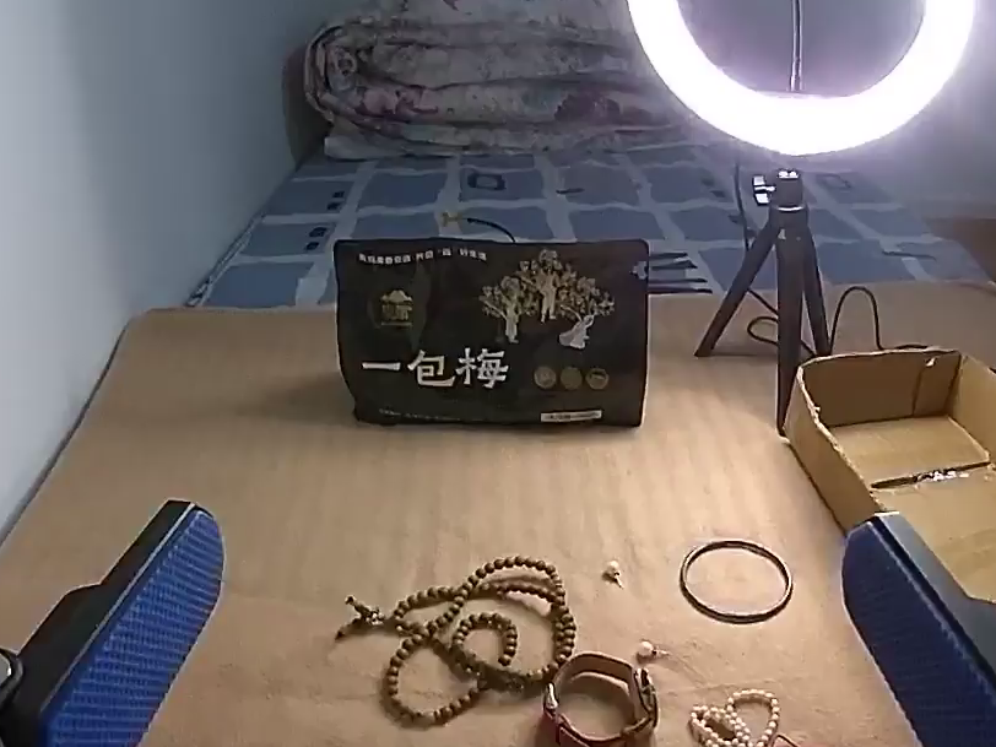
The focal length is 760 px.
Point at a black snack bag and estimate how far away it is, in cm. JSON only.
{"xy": [449, 330], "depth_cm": 56.7}
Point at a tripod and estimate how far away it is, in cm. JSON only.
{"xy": [783, 237], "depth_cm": 56.8}
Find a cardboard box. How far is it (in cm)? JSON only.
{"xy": [926, 436], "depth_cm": 53.9}
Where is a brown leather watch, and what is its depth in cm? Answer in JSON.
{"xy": [599, 669], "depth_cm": 37.0}
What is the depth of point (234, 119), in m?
1.006
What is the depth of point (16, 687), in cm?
6.3
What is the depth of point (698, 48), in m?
0.511
